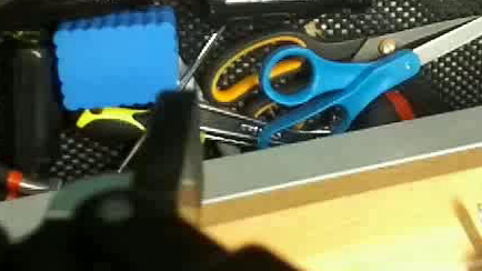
Which half of the picture (left or right) would you mask so that the blue block at (116, 50) stays visible?
=> right
If the camera had to dodge the blue block at (116, 50), which way should it dodge, right or left?
=> right
